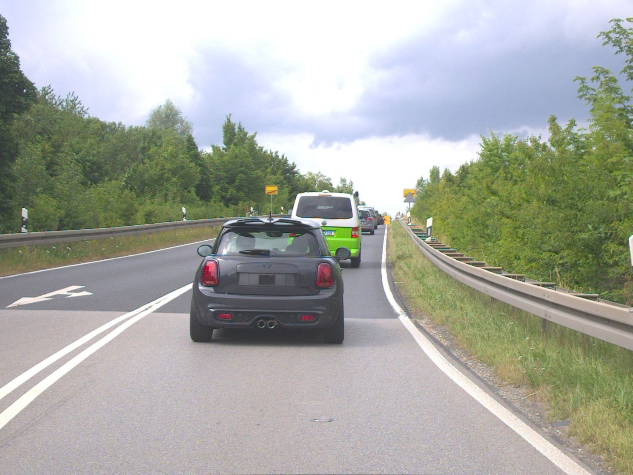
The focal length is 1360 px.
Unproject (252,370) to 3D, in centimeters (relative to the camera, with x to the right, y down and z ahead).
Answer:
(-60, 125, 1282)

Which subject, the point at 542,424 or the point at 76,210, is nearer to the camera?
the point at 542,424

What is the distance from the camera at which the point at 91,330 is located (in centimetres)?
1639

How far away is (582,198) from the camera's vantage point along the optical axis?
18493 millimetres

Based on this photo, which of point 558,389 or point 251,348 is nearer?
point 558,389

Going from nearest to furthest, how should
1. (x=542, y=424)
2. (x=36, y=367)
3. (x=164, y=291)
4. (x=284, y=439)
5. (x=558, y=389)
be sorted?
(x=284, y=439) → (x=542, y=424) → (x=558, y=389) → (x=36, y=367) → (x=164, y=291)

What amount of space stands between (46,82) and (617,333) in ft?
93.8

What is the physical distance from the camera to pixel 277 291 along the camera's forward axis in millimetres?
14561

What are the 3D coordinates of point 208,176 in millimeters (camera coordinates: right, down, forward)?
(-6235, -3507, 78459)

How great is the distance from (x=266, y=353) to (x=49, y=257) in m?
18.1

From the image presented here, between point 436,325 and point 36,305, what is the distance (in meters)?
5.95

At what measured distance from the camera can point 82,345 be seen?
14788mm

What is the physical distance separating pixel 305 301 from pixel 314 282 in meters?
0.22

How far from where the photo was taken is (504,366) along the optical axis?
1304 cm

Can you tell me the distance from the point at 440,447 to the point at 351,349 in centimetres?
590

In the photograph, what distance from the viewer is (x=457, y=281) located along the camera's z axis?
24.8 meters

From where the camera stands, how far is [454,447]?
8.79 meters

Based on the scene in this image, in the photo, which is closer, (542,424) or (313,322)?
(542,424)

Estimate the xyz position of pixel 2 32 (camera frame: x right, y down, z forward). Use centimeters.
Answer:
(-846, -549, 3655)

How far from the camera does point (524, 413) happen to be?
10.2 metres

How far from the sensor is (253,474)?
308 inches

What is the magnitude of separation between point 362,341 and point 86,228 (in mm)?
27879

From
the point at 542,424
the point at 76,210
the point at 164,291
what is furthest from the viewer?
the point at 76,210
